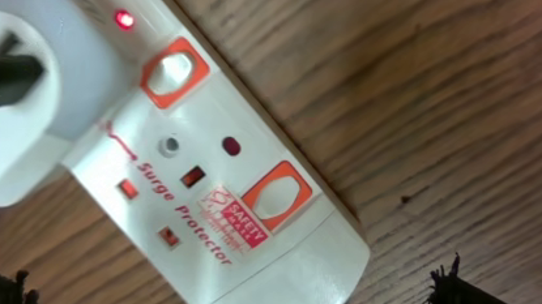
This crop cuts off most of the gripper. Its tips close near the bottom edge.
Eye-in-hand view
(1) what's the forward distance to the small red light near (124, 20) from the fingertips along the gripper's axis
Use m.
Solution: 0.071 m.
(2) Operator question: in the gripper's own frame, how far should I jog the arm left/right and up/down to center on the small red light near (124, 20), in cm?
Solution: 3.4 cm left and 5.0 cm up.
